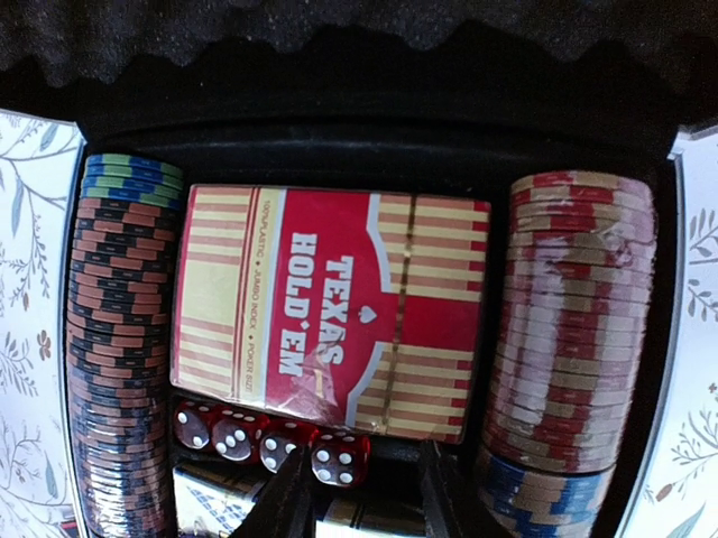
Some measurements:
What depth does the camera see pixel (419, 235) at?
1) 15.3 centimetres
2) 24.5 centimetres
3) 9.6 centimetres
3) 9.6 centimetres
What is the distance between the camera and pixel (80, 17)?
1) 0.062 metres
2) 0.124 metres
1) 0.062 metres
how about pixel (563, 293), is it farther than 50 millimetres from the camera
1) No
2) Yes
2) Yes
